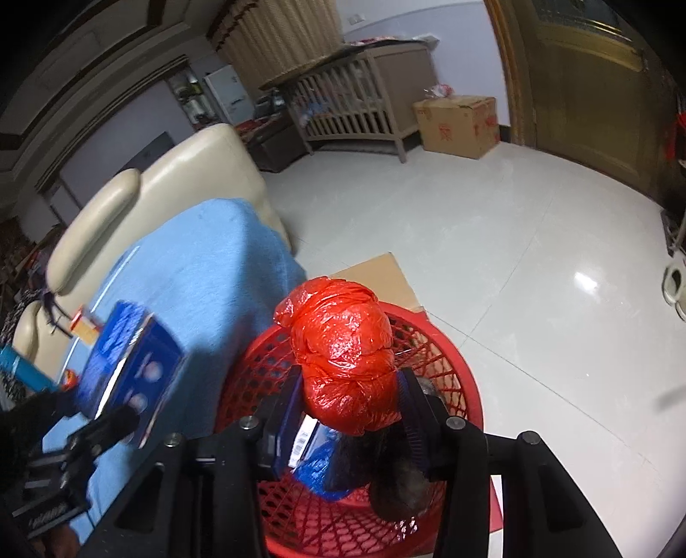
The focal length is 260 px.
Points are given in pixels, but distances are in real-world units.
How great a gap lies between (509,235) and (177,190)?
1274 mm

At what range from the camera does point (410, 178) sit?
1.450 m

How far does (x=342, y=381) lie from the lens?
0.338ft

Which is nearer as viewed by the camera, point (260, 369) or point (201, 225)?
point (260, 369)

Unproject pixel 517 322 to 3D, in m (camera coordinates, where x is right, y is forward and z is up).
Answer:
(0.553, 0.728, -0.068)

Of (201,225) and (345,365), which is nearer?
(345,365)

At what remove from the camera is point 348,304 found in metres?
0.118

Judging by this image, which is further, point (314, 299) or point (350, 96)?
point (350, 96)

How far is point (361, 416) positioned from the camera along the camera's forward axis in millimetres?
99

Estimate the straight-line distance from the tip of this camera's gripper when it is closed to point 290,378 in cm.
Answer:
3.5

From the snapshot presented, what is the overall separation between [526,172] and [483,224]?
626 millimetres

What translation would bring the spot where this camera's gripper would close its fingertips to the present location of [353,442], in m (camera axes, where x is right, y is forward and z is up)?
(0.003, 0.045, -0.067)

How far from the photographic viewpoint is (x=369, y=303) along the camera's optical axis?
122 mm

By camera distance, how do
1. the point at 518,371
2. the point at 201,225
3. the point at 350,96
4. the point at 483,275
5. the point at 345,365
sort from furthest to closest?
the point at 350,96 → the point at 483,275 → the point at 518,371 → the point at 201,225 → the point at 345,365

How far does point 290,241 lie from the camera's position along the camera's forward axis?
145.3 centimetres

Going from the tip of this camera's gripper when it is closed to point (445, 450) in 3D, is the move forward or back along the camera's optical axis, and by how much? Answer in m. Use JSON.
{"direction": "back", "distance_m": 0.063}

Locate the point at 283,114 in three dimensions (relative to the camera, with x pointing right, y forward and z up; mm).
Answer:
(-635, 2086, 1852)

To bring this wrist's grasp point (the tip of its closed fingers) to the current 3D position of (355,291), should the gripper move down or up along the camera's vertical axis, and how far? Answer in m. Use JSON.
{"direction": "up", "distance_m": 0.041}

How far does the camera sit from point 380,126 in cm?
151.1

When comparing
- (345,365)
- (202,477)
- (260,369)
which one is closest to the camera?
(202,477)

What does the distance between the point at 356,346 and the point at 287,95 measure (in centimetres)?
256.6

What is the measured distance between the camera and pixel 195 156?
646 millimetres

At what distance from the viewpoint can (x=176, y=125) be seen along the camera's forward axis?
2979 mm

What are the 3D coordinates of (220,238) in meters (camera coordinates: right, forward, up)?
(-0.185, 0.347, 0.091)

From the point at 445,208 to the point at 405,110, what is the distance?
2.746 ft

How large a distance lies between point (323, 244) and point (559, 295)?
1098 mm

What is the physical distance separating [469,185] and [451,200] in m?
0.189
